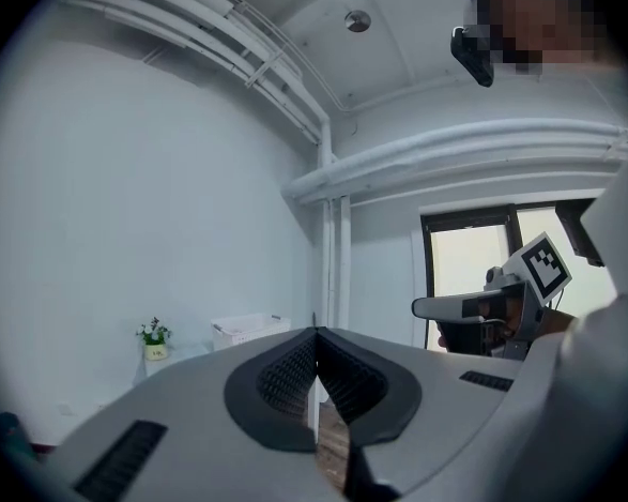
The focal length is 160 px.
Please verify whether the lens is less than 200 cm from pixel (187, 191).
yes
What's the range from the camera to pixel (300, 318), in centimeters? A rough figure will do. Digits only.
159
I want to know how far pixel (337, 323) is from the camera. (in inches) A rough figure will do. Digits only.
54
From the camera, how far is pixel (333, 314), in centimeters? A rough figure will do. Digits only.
141
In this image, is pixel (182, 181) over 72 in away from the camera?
no
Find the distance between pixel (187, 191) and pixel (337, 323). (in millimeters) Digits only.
1555
